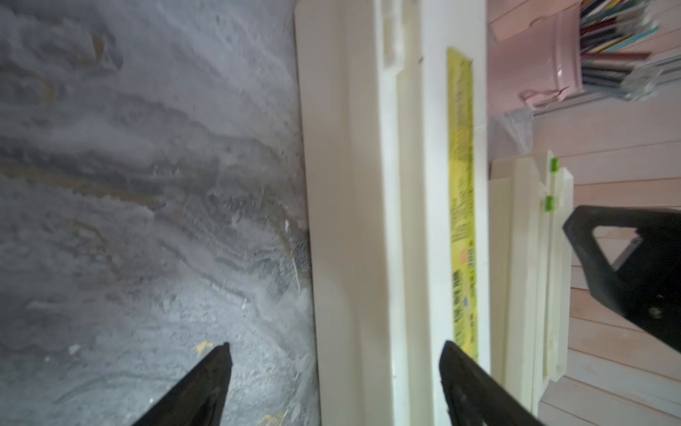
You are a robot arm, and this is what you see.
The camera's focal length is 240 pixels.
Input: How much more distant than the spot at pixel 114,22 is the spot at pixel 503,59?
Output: 0.201 m
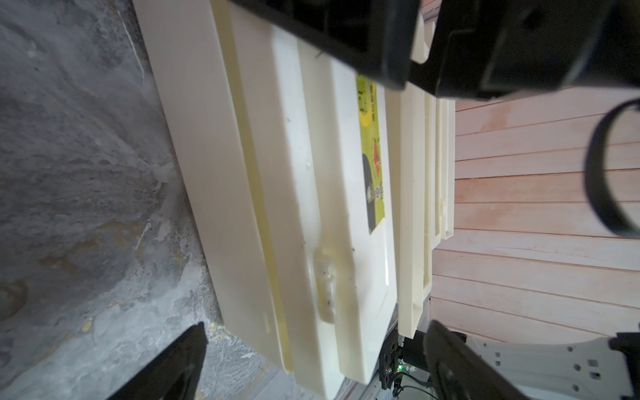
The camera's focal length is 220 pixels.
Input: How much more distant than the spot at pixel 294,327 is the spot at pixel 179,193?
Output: 0.035 m
